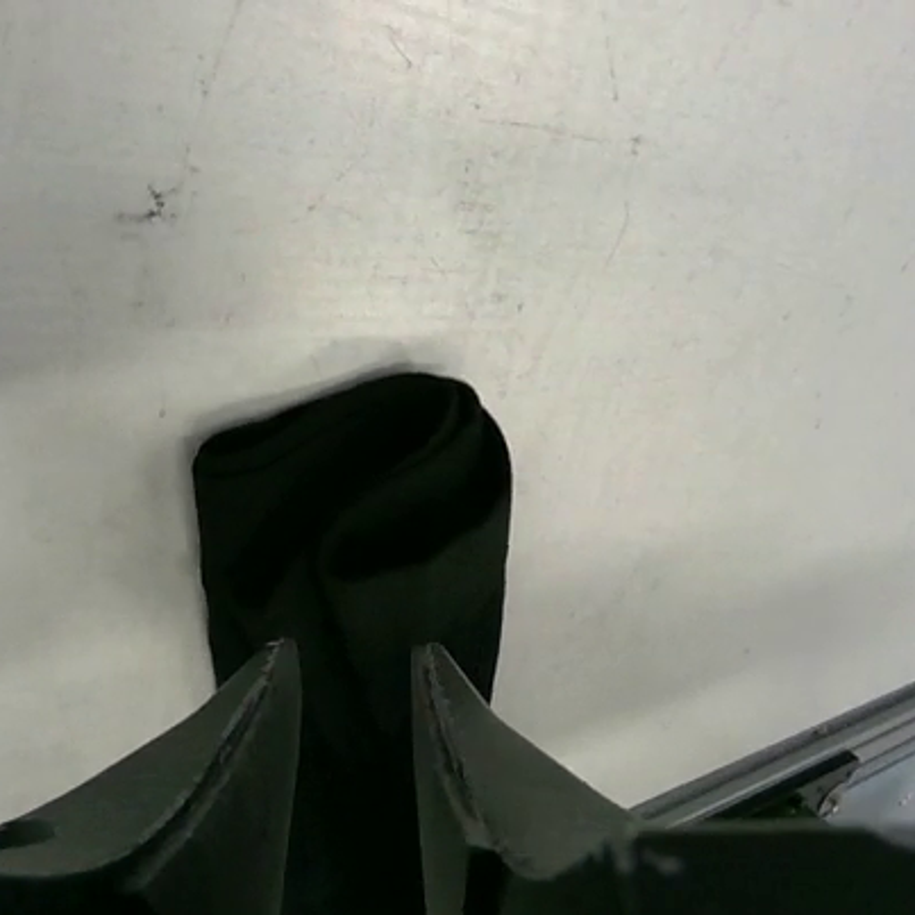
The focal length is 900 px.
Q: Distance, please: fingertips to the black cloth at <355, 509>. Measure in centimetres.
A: 9.3
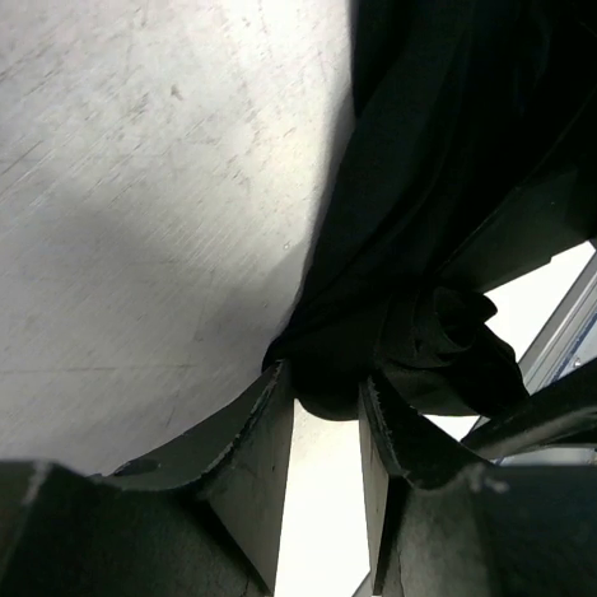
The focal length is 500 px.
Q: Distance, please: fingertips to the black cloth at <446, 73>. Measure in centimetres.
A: 9.2
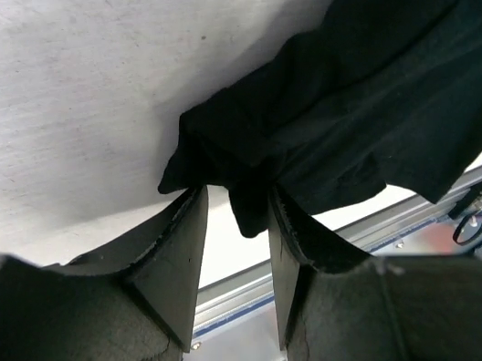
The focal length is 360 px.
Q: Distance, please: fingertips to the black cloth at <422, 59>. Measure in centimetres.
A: 8.5
